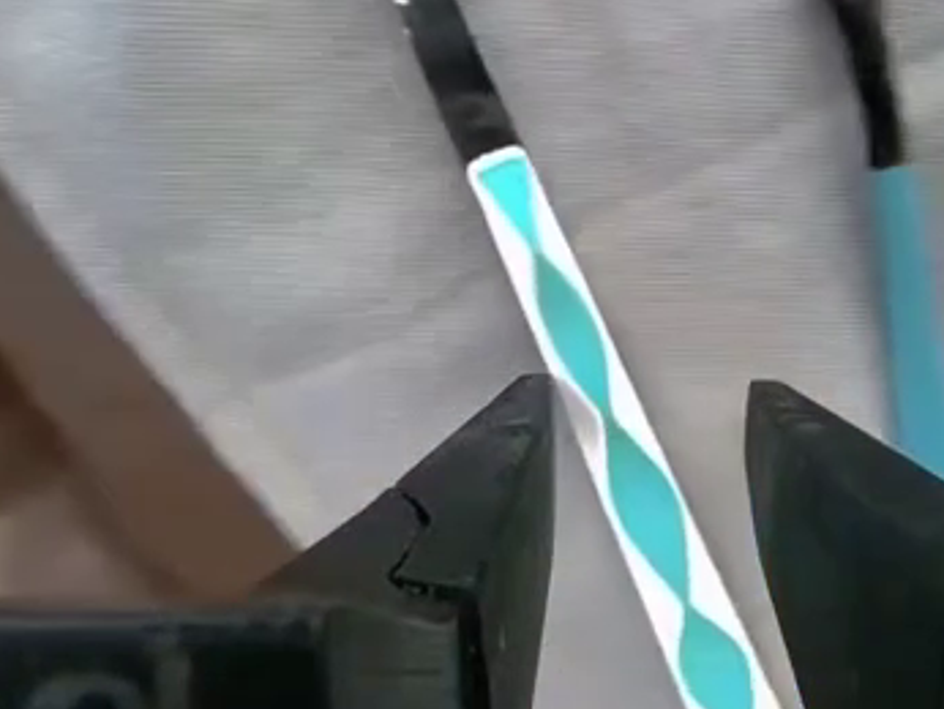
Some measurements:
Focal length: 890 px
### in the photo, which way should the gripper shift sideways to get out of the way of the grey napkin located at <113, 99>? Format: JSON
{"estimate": "right"}

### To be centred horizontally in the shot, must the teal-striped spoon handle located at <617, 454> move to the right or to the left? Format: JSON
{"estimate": "left"}

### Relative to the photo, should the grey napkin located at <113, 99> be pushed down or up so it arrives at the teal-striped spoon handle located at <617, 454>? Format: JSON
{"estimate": "down"}

